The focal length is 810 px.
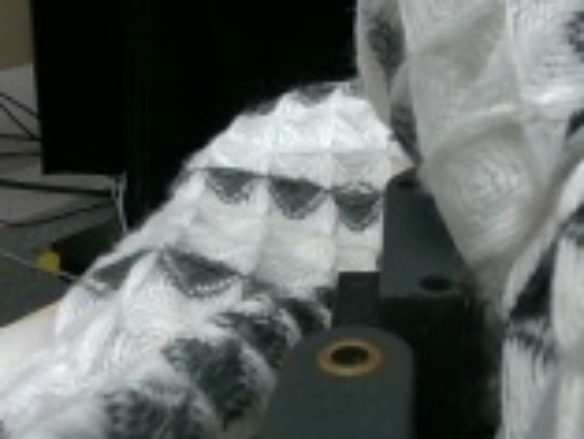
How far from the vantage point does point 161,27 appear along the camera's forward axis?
58.79 inches

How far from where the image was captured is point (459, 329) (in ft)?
0.297

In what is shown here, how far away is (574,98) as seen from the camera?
0.277 ft

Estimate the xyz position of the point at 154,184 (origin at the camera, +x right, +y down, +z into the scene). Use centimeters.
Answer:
(-26.4, -7.3, 166.5)

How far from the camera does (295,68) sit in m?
1.411

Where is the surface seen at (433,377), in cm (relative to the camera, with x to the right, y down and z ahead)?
(1.6, 1.8, 9.2)

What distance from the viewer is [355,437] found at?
7.0 cm

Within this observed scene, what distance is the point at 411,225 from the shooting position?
101mm

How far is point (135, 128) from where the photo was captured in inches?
63.96

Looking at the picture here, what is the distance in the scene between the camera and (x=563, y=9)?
0.085 metres

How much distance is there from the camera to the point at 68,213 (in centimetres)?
189.6

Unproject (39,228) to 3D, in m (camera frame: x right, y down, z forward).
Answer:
(-0.534, 0.017, 1.847)
